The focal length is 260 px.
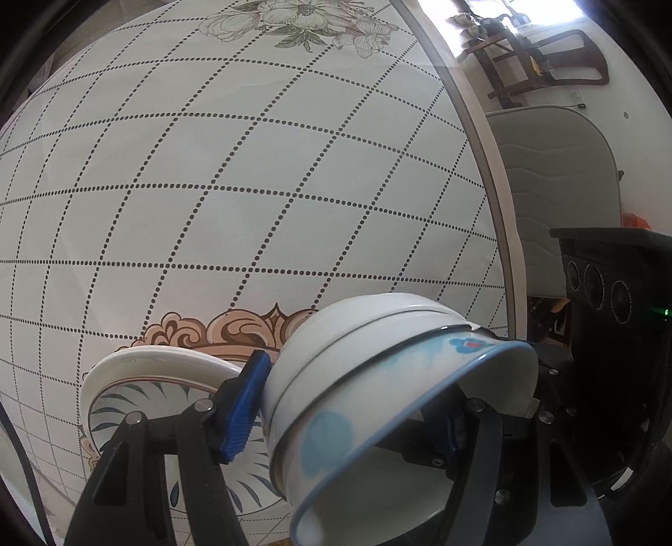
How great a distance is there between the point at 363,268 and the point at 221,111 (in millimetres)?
170

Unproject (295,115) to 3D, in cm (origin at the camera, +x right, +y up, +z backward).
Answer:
(-3.2, 13.1, -16.5)

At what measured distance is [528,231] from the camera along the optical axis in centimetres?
41.4

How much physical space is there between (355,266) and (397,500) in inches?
6.75

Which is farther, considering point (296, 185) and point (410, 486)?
point (296, 185)

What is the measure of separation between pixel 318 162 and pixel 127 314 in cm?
18.9

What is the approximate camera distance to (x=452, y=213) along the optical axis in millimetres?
236

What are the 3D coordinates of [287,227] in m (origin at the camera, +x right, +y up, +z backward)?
(-0.037, 0.043, -0.182)

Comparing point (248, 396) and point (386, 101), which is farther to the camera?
point (386, 101)

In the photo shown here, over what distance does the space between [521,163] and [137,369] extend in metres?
0.604

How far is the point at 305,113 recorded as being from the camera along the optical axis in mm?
167

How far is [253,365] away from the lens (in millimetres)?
106

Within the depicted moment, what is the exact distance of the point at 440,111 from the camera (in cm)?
20.9

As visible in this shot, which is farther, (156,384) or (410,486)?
(156,384)

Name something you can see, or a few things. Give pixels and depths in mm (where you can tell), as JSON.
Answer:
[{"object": "tablecloth", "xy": [251, 189], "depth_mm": 167}, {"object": "patterned plate", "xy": [125, 398]}]

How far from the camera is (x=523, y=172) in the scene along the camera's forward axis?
0.364 m

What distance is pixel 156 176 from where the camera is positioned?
5.42 inches

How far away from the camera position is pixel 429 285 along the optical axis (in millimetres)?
241
